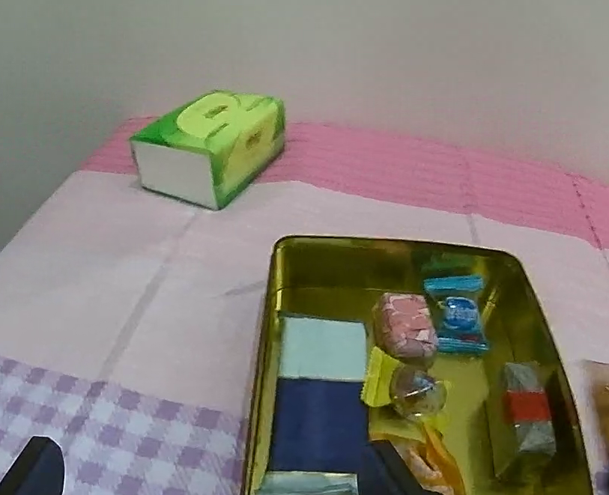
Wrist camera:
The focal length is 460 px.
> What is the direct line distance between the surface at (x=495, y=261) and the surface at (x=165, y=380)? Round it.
24 cm.
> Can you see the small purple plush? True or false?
False.
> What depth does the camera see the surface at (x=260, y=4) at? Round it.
47 cm.
